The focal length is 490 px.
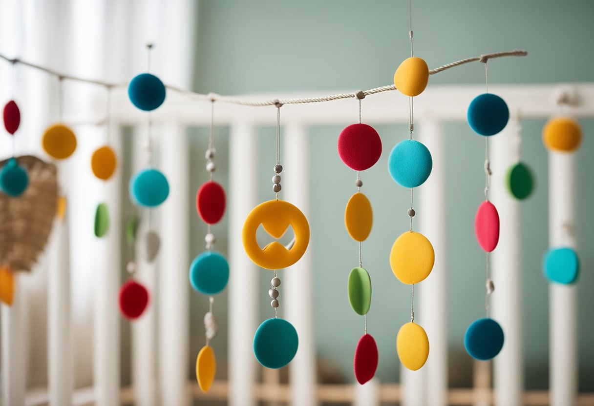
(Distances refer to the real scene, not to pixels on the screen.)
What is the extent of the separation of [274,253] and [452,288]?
99 centimetres

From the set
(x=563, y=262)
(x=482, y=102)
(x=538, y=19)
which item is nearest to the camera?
(x=482, y=102)

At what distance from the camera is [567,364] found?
85cm

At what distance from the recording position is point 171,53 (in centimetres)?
138

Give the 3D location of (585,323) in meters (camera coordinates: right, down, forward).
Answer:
(0.76, 0.32, 1.28)

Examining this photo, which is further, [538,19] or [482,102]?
[538,19]

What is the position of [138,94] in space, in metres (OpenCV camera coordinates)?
(-0.18, -0.12, 0.54)

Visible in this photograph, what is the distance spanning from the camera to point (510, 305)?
2.81 ft

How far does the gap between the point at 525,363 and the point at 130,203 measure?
1116mm

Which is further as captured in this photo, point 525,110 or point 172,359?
point 172,359

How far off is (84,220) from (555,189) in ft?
3.36

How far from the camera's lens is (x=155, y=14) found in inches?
53.7

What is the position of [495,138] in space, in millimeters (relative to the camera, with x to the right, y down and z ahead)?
(365, -118, 895)

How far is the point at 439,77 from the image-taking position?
4.45 feet

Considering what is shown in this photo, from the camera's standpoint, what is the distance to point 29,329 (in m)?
1.11

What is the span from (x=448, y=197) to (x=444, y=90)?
0.55 meters

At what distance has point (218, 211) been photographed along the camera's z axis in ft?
1.91

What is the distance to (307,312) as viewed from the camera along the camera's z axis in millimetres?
896

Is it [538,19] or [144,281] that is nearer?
[144,281]

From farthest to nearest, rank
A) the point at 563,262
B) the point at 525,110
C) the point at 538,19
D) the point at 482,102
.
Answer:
1. the point at 538,19
2. the point at 525,110
3. the point at 563,262
4. the point at 482,102

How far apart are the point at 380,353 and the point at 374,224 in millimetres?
359

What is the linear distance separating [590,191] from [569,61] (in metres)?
0.36

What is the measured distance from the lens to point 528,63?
4.36 ft
